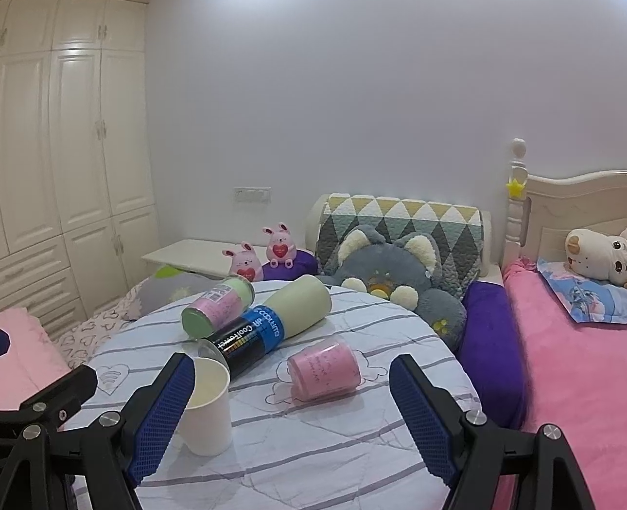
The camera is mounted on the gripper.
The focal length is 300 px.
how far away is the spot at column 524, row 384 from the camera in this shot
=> About 48.5 centimeters.
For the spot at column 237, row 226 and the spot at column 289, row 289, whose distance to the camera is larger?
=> That's the spot at column 237, row 226.
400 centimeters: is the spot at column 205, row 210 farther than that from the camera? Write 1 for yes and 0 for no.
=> 0
